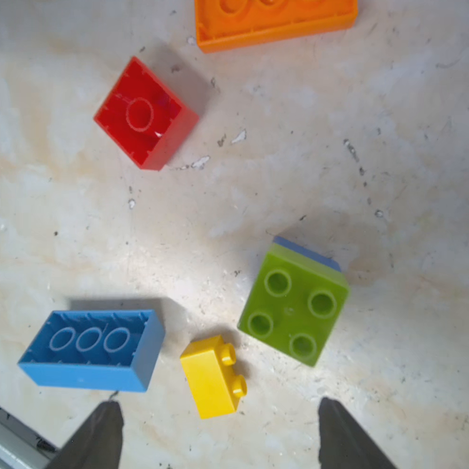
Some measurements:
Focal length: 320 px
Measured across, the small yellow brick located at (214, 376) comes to 1 inch.
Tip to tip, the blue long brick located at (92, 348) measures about 3 inches.
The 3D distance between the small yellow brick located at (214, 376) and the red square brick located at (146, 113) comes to 5 inches.
